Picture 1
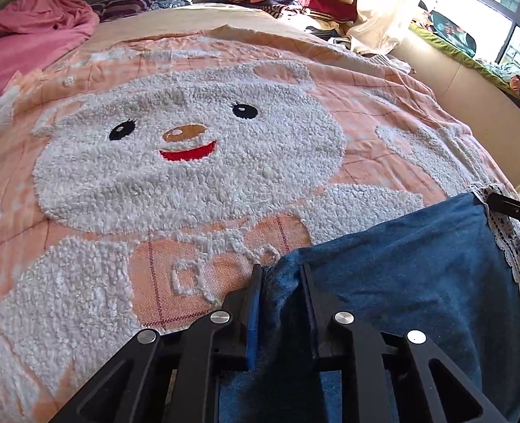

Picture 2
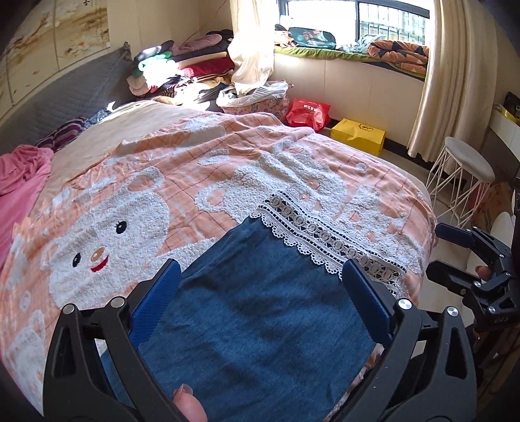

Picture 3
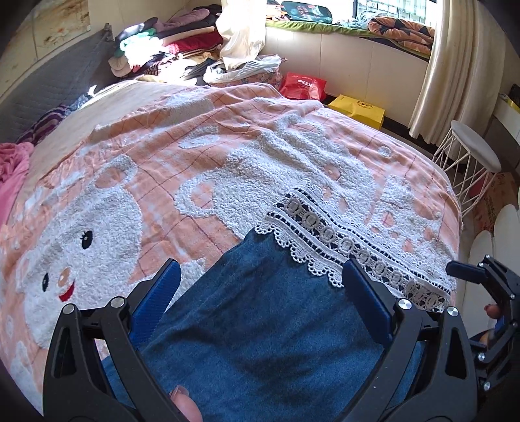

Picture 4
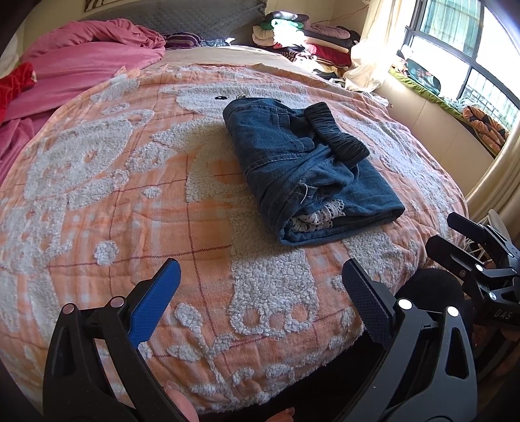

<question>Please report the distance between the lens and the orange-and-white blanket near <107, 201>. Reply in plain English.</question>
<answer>Along the camera's viewing axis, the orange-and-white blanket near <107, 201> is 15.8 centimetres out.</answer>
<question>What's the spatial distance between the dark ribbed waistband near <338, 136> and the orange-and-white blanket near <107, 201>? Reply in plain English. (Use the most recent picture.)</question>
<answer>The estimated distance from the orange-and-white blanket near <107, 201> to the dark ribbed waistband near <338, 136> is 24.7 centimetres.</answer>
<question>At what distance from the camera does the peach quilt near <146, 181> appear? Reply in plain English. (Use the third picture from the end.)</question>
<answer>The peach quilt near <146, 181> appears at a camera distance of 36.4 centimetres.</answer>
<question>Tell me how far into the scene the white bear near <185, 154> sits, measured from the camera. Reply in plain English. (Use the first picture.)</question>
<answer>The z-distance from the camera to the white bear near <185, 154> is 16.3 centimetres.</answer>
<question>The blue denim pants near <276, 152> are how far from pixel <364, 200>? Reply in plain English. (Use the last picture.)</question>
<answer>In the real scene, pixel <364, 200> and the blue denim pants near <276, 152> are separated by 11.1 centimetres, point to point.</answer>
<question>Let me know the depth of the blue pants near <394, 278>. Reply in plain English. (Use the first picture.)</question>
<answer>Looking through the camera, the blue pants near <394, 278> are about 11.5 centimetres away.</answer>
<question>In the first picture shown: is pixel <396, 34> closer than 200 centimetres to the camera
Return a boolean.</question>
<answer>true</answer>
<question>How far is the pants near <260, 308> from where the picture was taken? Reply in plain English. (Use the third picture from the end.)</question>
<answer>The pants near <260, 308> appear at a camera distance of 17.8 centimetres.</answer>
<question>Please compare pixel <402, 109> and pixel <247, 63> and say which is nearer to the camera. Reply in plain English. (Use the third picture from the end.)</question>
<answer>In the depth comparison of pixel <402, 109> and pixel <247, 63>, the closer one is pixel <402, 109>.</answer>
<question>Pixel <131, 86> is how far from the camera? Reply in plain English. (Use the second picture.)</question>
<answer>In camera coordinates, pixel <131, 86> has a depth of 132.6 centimetres.</answer>
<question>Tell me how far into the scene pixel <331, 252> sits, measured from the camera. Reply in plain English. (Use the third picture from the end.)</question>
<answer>The picture puts pixel <331, 252> at a depth of 21.5 centimetres.</answer>
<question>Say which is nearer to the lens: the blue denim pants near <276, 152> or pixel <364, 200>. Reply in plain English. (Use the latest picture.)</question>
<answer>Of the two, the blue denim pants near <276, 152> and pixel <364, 200>, the one nearest the camera is the blue denim pants near <276, 152>.</answer>
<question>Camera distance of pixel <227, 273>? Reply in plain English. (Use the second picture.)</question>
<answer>From the lens, pixel <227, 273> is about 20.2 centimetres away.</answer>
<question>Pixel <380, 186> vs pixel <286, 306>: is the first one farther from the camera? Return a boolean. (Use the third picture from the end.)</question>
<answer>true</answer>
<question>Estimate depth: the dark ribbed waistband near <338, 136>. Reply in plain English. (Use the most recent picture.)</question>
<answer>Looking through the camera, the dark ribbed waistband near <338, 136> is about 19.1 centimetres away.</answer>
